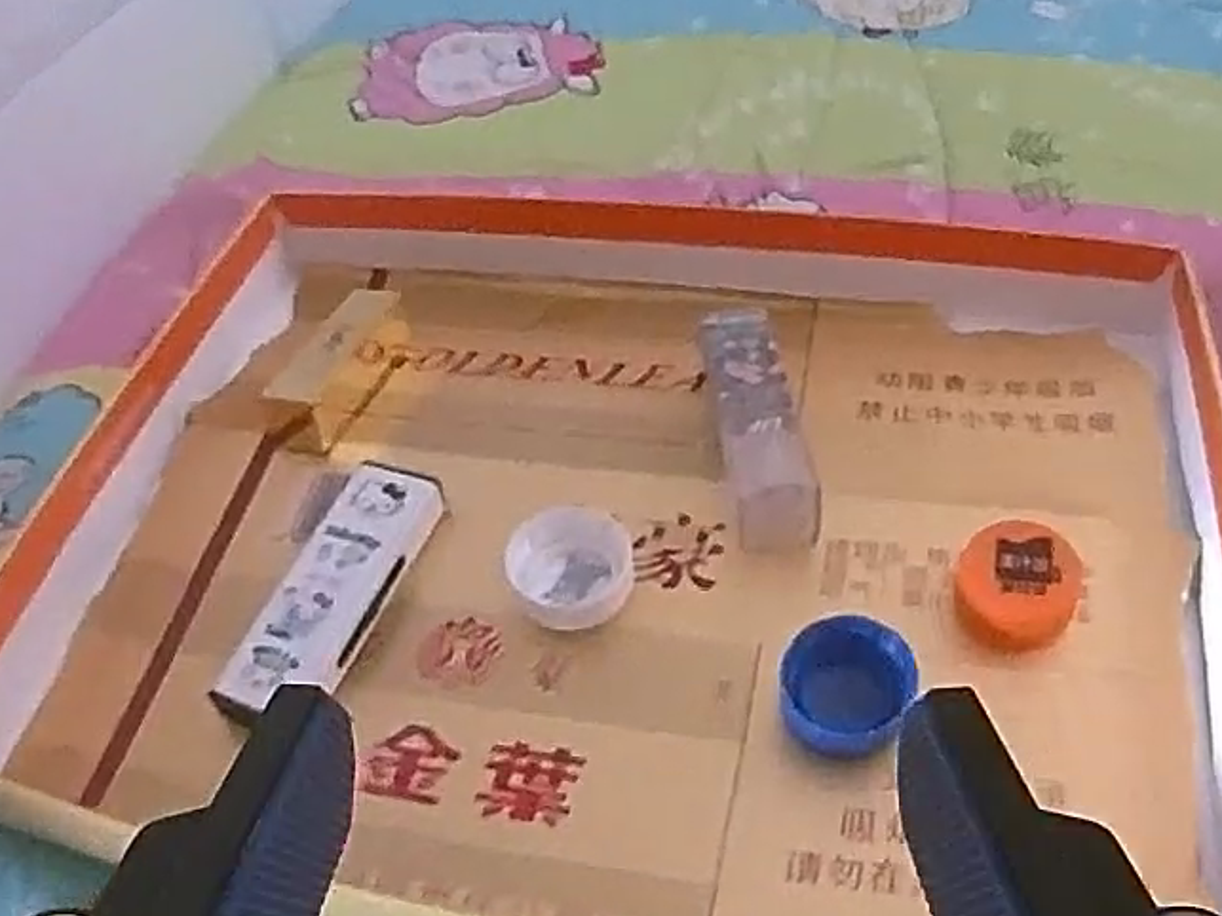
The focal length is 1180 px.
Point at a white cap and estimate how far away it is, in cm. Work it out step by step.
Location: (567, 563)
Edges: (504, 570), (635, 570)
Span in the image = 635 − 504 = 131 px
Actual span ≈ 3.2 cm
Distance from the camera = focal length × actual span / span in the image = 1180 × 3.2 / 131 = 28.8 cm
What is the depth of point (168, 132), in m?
0.477
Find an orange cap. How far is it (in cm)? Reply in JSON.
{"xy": [1019, 582], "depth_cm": 26.0}
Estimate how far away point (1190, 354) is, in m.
0.304
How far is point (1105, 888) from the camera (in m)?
0.082
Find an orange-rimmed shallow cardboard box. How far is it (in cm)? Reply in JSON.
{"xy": [1200, 417], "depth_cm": 29.0}
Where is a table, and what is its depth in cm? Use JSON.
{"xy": [848, 56], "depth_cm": 50.2}
